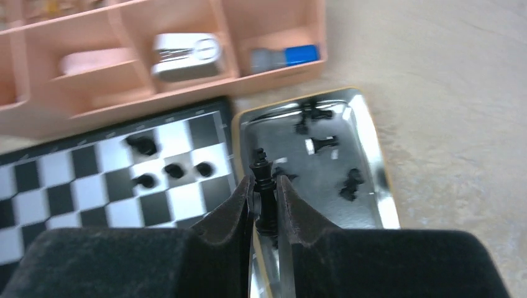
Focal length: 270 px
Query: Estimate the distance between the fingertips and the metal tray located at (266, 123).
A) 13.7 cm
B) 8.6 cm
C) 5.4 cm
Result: A) 13.7 cm
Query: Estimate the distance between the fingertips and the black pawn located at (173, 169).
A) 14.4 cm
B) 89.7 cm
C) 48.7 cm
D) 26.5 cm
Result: A) 14.4 cm
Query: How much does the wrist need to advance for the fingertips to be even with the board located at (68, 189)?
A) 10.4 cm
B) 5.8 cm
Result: B) 5.8 cm
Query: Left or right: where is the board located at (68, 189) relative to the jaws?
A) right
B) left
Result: B) left
